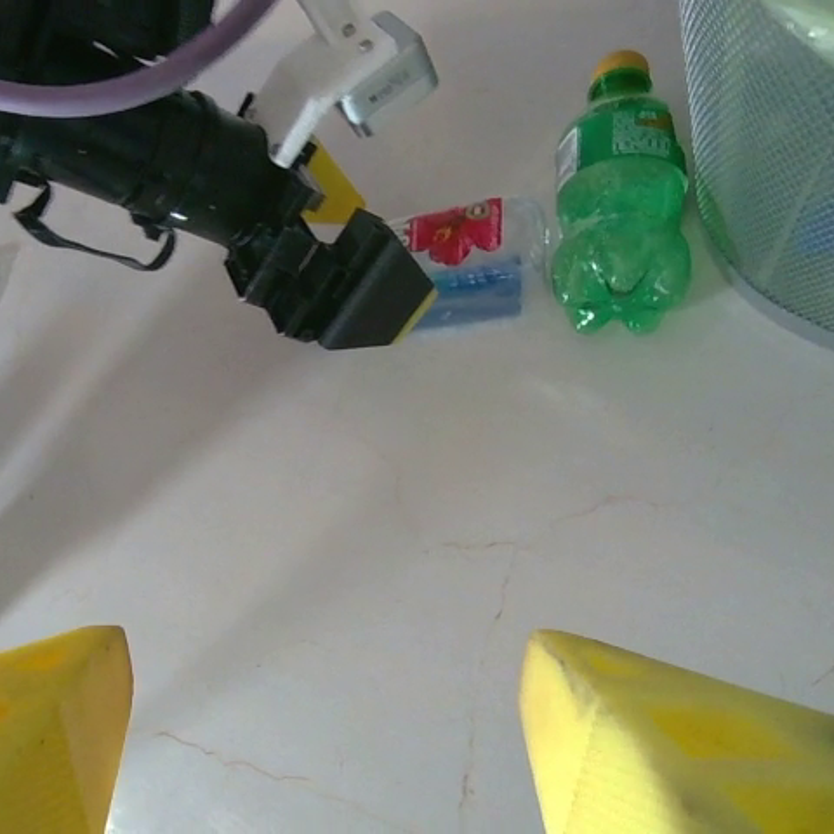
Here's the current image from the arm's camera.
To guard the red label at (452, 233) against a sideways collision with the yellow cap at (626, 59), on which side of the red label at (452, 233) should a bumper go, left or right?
right
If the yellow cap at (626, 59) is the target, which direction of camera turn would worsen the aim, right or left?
left
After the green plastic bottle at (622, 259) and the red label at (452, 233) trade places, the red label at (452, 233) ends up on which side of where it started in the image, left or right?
right
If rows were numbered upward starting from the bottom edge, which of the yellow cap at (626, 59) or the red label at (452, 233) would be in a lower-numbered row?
the red label
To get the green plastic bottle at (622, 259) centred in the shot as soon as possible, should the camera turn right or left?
right
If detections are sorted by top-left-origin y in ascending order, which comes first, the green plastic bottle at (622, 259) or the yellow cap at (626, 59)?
the yellow cap
